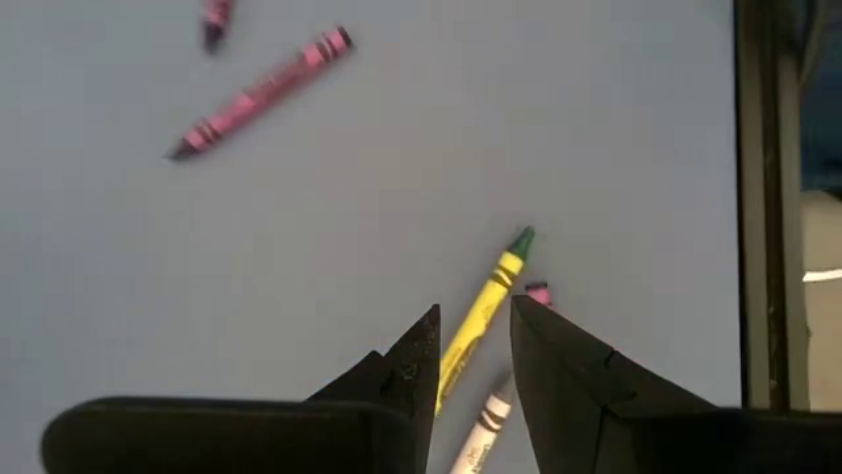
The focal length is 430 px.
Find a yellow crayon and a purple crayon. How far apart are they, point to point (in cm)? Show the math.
Yellow crayon: at (509, 263), depth: about 16.0 cm
Purple crayon: at (325, 50), depth: about 17.7 cm
Offset in the image plane: about 11.5 cm
Depth offset = 17.7 - 16.0 = 1.7 cm
Total distance = sqrt(offset in the image plane^2 + depth offset^2) = sqrt(11.5^2 + 1.7^2) = 11.6 cm
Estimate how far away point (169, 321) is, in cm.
18.1
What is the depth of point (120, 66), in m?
0.194
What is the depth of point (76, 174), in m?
0.191
